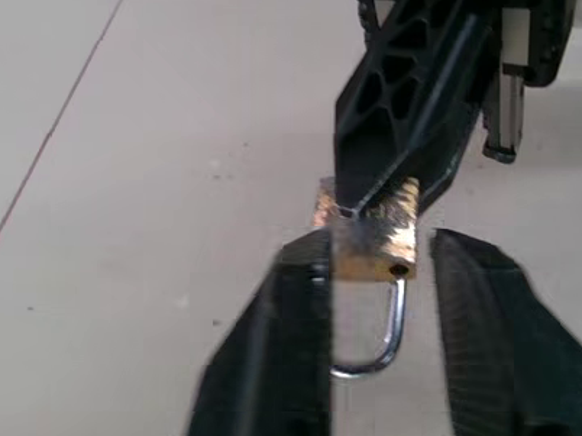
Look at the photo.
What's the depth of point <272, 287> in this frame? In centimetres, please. Roughly 8.0 cm
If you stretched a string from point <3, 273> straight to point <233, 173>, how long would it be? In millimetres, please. Roughly 120 mm
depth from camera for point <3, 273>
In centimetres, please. Roughly 27.6 cm
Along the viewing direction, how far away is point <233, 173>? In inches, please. Roughly 12.2 in
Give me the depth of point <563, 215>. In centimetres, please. Roughly 27.6 cm
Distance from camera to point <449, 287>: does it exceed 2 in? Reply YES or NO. YES
